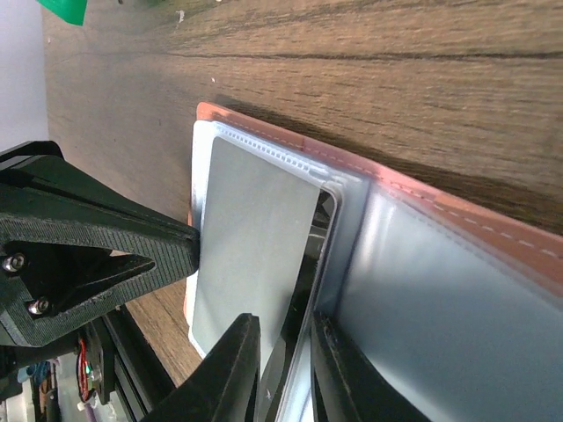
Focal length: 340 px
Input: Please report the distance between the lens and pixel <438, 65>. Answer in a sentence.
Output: It's about 2.8 inches away.
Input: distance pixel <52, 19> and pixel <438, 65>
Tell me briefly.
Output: approx 19.7 inches
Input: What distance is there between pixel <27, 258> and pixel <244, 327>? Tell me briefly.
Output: Roughly 3.7 inches in a straight line.
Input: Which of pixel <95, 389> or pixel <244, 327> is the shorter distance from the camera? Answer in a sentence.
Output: Pixel <244, 327> is closer.
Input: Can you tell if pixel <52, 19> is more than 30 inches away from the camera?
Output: No.
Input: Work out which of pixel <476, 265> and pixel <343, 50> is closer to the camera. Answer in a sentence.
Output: It's pixel <476, 265>.
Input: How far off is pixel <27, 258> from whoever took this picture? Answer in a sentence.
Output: That's 4.9 inches.
